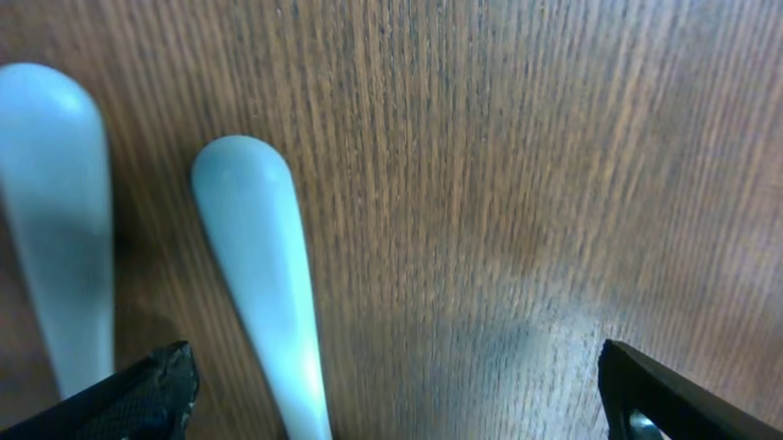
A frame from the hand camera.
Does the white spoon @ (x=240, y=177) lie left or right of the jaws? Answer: Left.
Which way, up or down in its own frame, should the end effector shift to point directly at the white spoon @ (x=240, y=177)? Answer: Up.
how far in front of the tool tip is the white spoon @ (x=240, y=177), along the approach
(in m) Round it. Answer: 0.01m.
